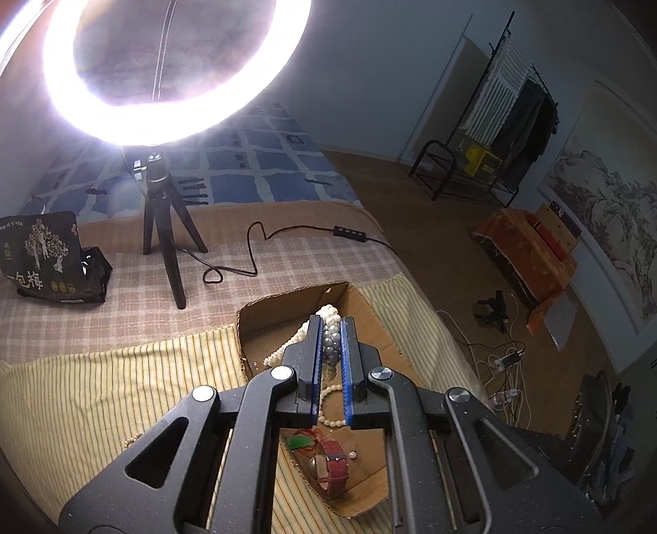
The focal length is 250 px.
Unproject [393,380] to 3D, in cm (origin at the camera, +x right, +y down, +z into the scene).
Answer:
(2.1, 3.9, 7.3)

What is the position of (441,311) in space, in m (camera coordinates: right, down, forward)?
(0.459, 0.215, 0.951)

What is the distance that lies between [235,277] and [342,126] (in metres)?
1.595

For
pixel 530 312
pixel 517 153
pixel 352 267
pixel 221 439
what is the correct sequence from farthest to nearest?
pixel 517 153 → pixel 530 312 → pixel 352 267 → pixel 221 439

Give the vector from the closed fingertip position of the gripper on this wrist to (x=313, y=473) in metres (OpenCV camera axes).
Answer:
(-0.018, 0.203, 0.076)

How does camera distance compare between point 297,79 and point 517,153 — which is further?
point 517,153

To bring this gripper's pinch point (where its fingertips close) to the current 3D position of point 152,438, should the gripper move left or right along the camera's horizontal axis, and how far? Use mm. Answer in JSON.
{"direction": "left", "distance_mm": 46}

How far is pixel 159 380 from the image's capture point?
225 mm

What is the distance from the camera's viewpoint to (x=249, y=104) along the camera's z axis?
1.067 metres

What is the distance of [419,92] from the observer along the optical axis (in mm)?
1543

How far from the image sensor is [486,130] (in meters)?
1.496

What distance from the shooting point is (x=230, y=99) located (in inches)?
7.76

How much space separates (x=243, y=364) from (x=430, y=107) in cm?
217.2

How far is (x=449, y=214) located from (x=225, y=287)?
1.687 metres

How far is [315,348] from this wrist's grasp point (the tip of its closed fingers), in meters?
0.039

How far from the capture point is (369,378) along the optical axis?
7.6cm

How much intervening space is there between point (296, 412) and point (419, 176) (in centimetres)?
215.7

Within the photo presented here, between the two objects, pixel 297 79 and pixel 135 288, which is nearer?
pixel 135 288

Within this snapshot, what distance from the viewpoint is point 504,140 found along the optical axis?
1621 millimetres

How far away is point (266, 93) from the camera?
123.6 cm

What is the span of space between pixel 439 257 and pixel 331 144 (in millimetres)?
1100

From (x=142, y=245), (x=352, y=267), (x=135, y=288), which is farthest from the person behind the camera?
(x=352, y=267)

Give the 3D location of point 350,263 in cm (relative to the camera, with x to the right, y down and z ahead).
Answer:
(4.0, 0.8, 47.1)

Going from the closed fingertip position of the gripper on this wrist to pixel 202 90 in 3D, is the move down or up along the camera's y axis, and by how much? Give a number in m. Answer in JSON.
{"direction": "up", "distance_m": 0.193}

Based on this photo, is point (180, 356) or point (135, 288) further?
point (135, 288)

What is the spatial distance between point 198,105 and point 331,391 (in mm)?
356

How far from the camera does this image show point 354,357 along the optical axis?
0.284ft
